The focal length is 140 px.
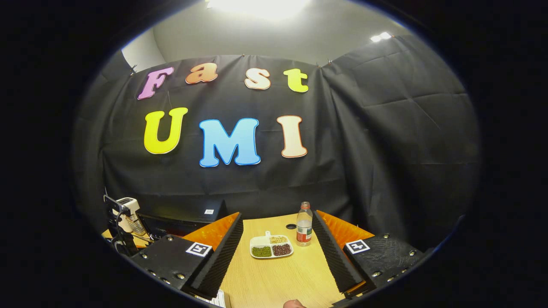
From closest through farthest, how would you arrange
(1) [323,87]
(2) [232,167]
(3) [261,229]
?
(3) [261,229] < (2) [232,167] < (1) [323,87]

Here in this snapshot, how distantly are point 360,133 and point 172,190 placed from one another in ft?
3.925

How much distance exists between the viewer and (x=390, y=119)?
21.67 inches

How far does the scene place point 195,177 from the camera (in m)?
0.652

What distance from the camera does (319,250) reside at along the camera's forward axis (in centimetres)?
35.5

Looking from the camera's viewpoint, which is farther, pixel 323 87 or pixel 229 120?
pixel 323 87

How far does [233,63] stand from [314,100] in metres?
0.699

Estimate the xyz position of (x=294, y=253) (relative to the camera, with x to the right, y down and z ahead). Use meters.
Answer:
(0.064, 0.373, 0.361)

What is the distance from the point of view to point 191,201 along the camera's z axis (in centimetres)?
45.0

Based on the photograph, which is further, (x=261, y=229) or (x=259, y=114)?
(x=259, y=114)

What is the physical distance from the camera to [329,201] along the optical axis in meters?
0.835

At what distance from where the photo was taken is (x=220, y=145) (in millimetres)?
705

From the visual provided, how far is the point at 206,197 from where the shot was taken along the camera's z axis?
25.76 inches

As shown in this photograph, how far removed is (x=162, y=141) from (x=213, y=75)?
0.597 metres

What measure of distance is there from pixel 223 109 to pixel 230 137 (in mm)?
208

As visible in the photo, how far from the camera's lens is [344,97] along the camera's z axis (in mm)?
835

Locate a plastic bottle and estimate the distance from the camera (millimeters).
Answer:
(304, 224), 390 millimeters

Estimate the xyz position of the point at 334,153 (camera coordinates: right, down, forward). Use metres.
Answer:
(0.401, -0.024, 0.876)
